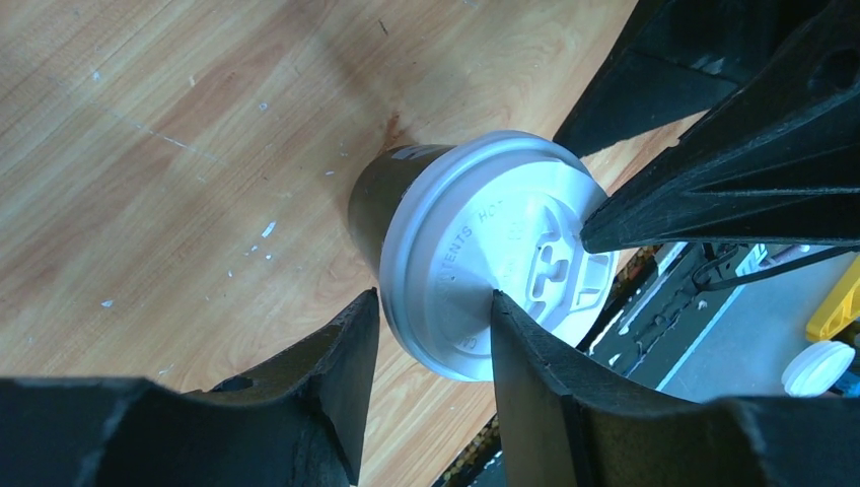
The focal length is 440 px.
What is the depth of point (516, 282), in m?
0.15
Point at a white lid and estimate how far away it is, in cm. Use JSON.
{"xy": [497, 205], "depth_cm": 13.1}
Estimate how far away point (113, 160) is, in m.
0.17
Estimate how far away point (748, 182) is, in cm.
11.9
